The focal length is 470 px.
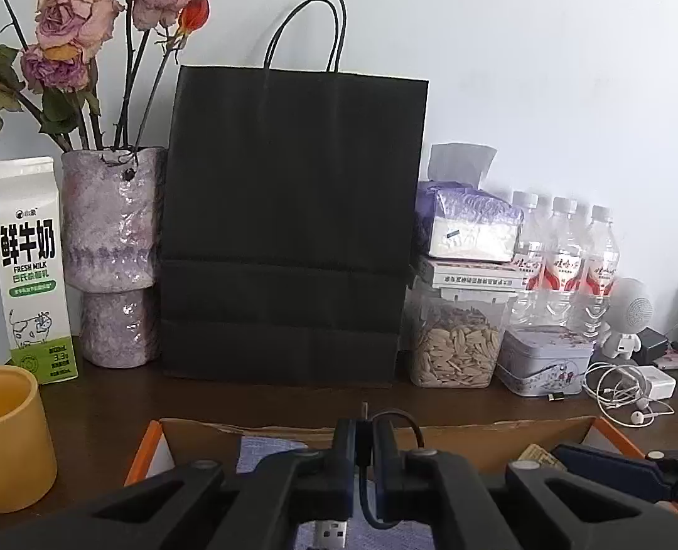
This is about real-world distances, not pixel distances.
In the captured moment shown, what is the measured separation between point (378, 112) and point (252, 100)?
12.4 centimetres

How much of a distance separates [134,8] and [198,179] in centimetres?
18.4

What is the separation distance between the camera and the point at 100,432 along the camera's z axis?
1.193 ft

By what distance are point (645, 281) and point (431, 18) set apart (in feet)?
1.657

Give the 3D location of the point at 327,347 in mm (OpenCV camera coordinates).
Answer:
(-12, 76, 486)

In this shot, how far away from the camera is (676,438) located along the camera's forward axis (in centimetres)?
40.3

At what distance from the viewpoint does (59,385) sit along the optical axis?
428mm

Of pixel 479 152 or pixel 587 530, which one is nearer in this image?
pixel 587 530

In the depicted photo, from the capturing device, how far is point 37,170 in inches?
15.52

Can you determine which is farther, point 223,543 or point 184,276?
point 184,276

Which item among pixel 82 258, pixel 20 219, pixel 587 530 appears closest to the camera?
pixel 587 530

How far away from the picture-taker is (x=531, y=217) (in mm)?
563

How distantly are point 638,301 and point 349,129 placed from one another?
46.1 centimetres

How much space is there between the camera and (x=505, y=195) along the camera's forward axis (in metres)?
0.578

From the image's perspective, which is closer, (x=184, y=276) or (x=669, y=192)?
(x=184, y=276)

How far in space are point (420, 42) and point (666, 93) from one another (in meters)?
0.402

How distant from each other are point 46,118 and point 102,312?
0.220 metres

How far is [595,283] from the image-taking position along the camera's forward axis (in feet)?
1.853

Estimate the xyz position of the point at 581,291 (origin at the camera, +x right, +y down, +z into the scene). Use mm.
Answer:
(326, 18, 572)

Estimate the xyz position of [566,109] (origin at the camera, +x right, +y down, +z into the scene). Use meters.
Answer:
(0.303, -0.232, 0.556)

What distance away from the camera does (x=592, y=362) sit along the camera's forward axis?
0.576 m

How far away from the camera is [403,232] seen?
0.460 meters

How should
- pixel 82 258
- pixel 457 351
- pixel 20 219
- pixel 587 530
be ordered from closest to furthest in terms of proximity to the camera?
1. pixel 587 530
2. pixel 20 219
3. pixel 82 258
4. pixel 457 351
